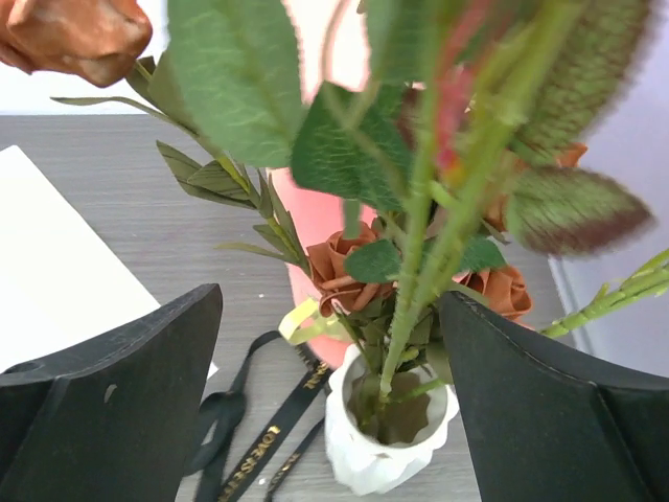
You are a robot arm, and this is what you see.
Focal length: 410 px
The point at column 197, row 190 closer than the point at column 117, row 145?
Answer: yes
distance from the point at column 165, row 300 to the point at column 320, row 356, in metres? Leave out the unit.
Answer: 0.217
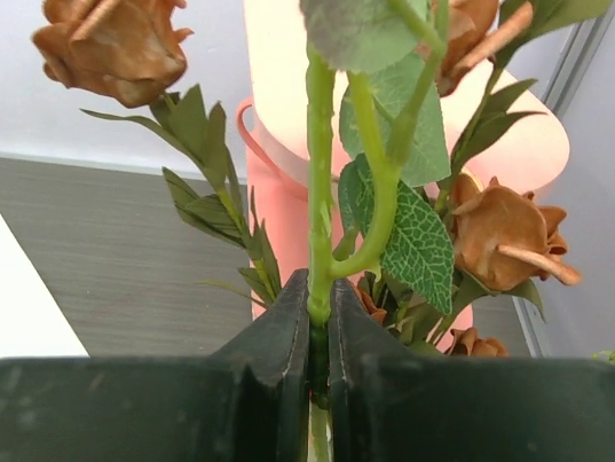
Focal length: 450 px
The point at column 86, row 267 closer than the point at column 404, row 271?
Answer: no
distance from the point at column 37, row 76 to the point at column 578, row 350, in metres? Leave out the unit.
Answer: 0.889
